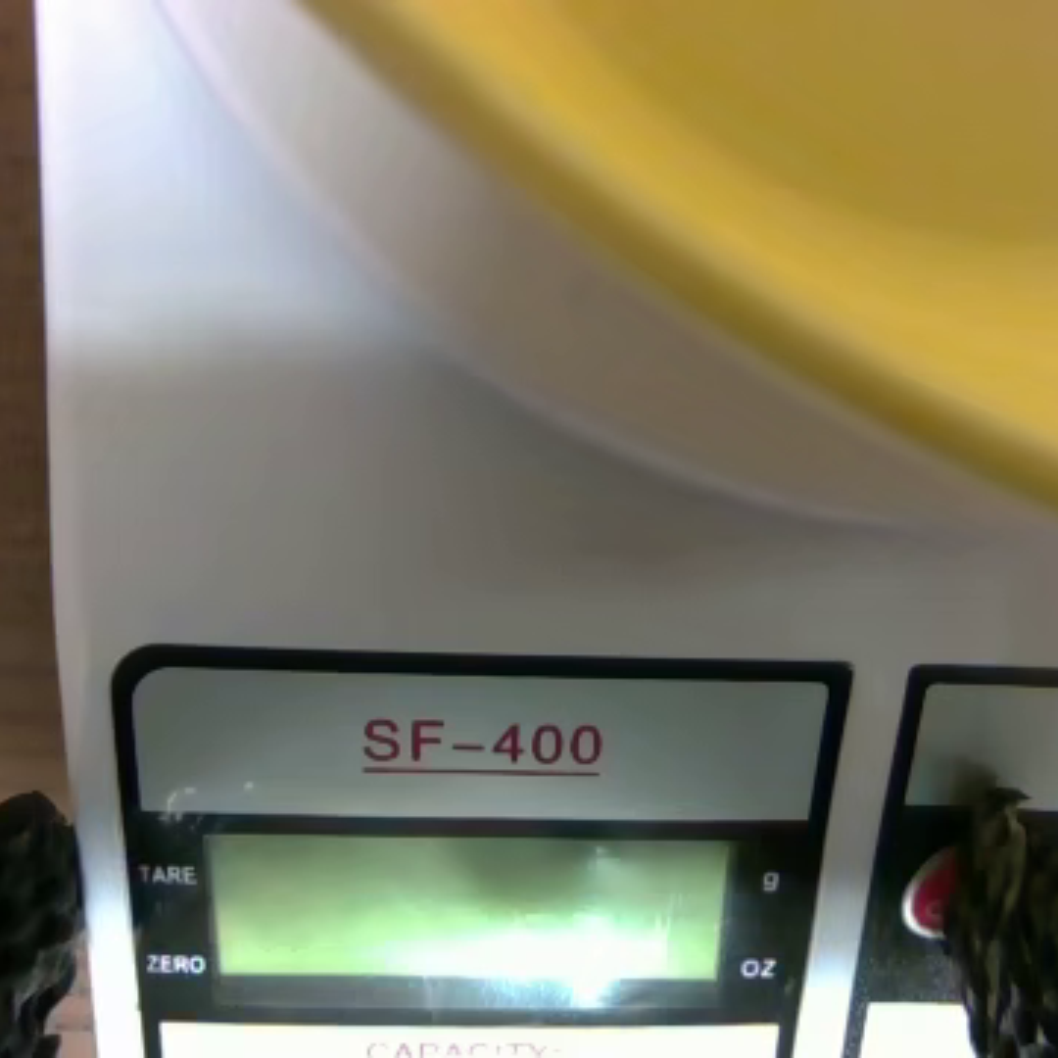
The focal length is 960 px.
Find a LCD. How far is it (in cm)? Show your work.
Position in the image: (504, 909)
Opposite edges: (212, 903), (720, 911)
Size in pixels = √((720 - 212)² + (911 - 903)²) = 508 px
Physical size ≈ 5.0 cm
Distance from the camera = focal length × physical size / size in pixels = 960 × 5.0 / 508 = 9.4 cm
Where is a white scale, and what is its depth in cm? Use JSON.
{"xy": [483, 836], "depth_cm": 9.2}
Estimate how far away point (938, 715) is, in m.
0.090
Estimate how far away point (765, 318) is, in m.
0.080
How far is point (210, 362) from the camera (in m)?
0.081
